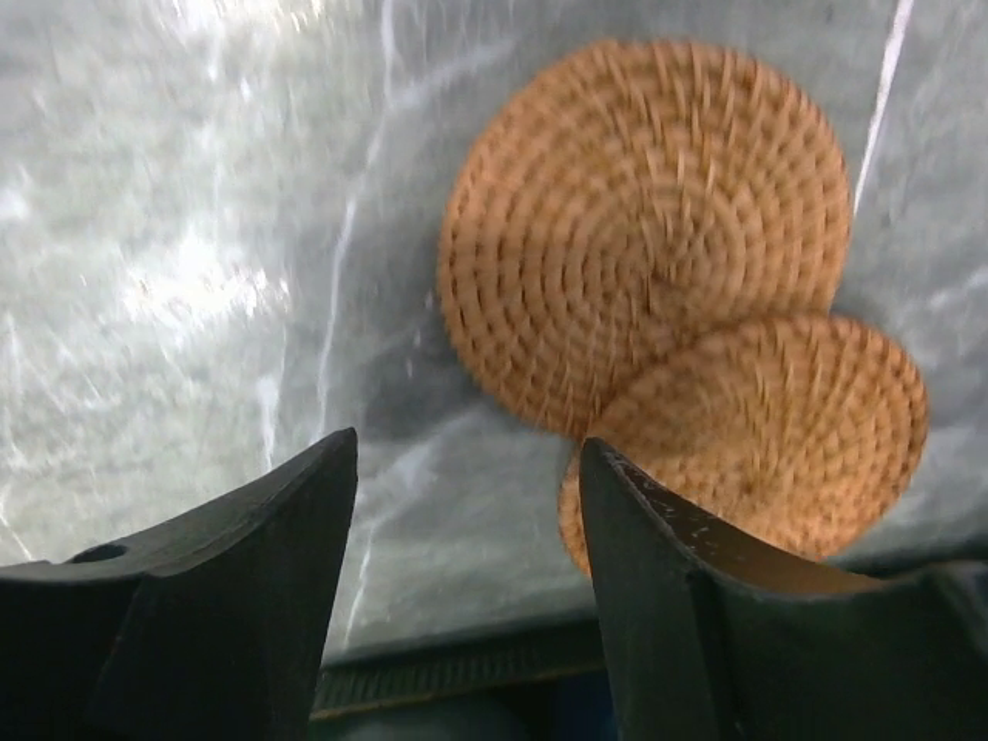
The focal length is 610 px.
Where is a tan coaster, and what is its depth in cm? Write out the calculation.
Location: (653, 199)
Opposite edges: (444, 313), (823, 118)
Size in pixels = sqrt((823 - 444)**2 + (313 - 118)**2) = 426 px
True size ~ 9.5 cm
Depth = focal length * true size / size in pixels = 610 * 9.5 / 426 = 13.6 cm
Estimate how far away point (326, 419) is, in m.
0.159
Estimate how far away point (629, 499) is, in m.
0.100
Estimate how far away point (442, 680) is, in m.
0.185
